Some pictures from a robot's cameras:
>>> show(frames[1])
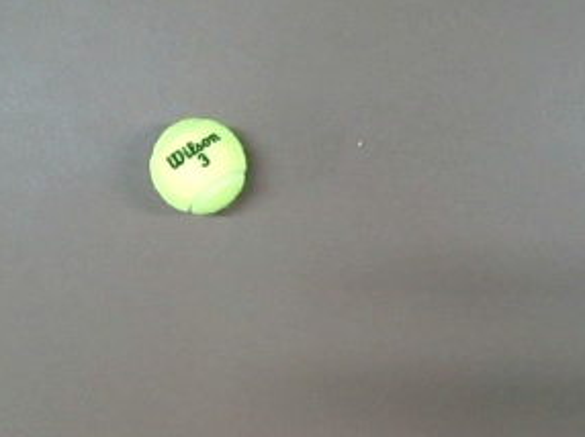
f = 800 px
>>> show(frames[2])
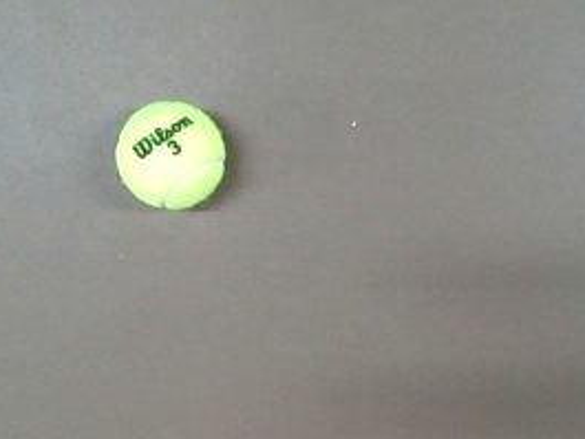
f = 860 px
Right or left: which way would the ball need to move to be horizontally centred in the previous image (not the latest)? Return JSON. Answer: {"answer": "right"}
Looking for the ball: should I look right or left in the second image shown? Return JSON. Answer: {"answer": "left"}
